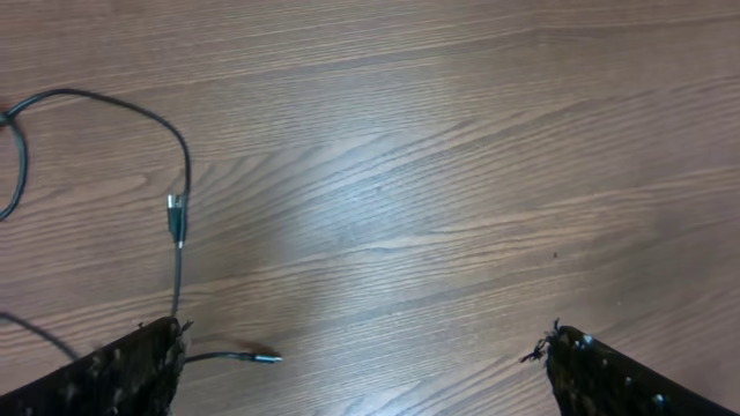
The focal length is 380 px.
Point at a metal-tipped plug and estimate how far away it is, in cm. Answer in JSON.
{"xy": [176, 200], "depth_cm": 39.0}
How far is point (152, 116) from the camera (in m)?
0.392
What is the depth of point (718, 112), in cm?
51.8
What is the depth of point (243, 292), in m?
0.398
